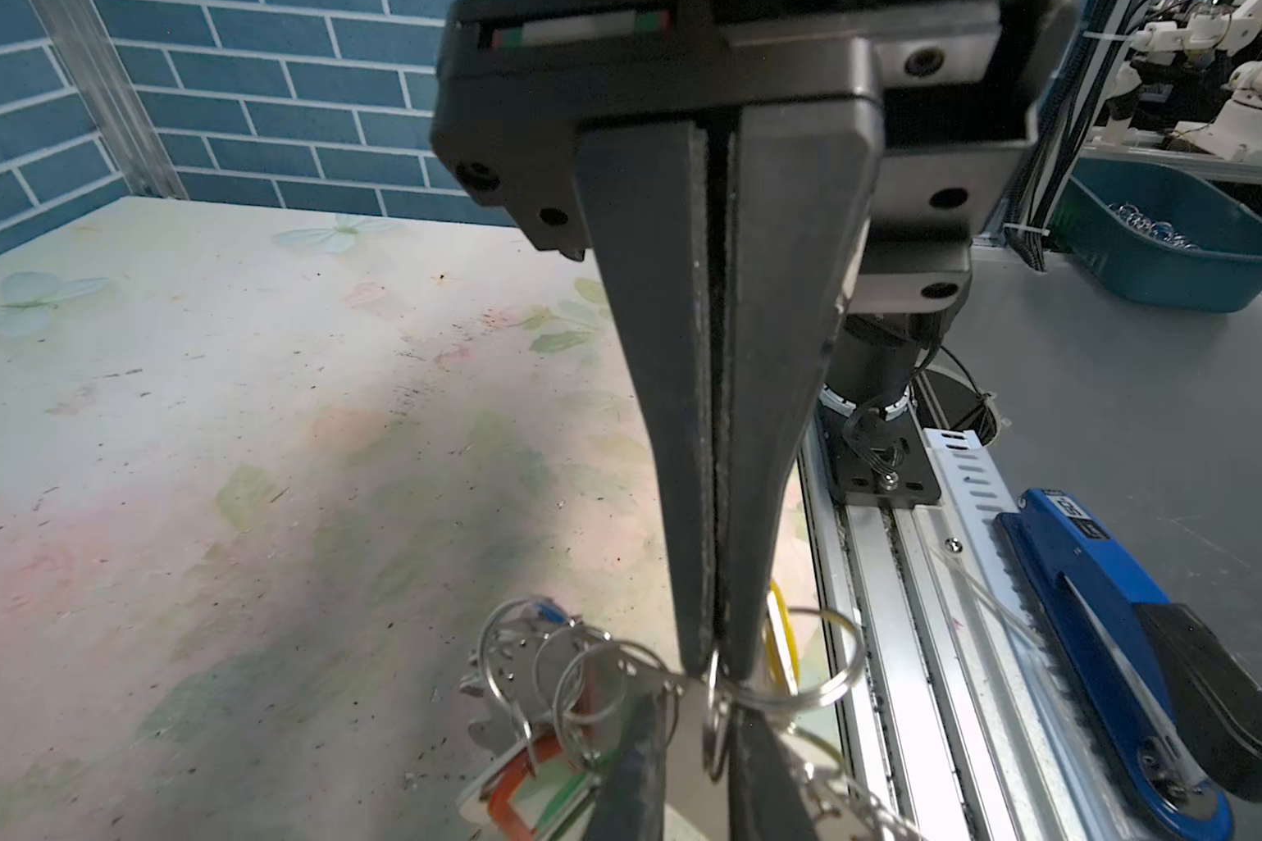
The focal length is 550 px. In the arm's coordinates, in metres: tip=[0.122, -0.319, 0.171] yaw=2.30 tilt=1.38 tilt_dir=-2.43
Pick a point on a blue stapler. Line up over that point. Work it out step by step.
Blue stapler: at (1201, 736)
Where the gripper would land: (686, 716)
Gap right in the picture ≈ 0.206 m
Gap up in the picture ≈ 0.046 m (measured parallel to the ground, though from here the point appears below the landing spot)
Picture right, in the arm's axes = (cos(yaw), sin(yaw)) = (cos(2.30), sin(2.30)) = (-0.666, 0.746)
Picture up, in the arm's axes = (-sin(yaw), cos(yaw)) = (-0.746, -0.666)
Move = gap right · picture right + gap up · picture up = 0.206 · (-0.666, 0.746) + 0.046 · (-0.746, -0.666) = (-0.172, 0.123) m
Goal = tip + move = (0.122, -0.319) + (-0.172, 0.123) = (-0.050, -0.196) m
Distance to move = √((-0.172)² + 0.123²) = 0.211 m
Lined up to begin with (within 0.02 m)? 0.211 ≥ 0.02, so no
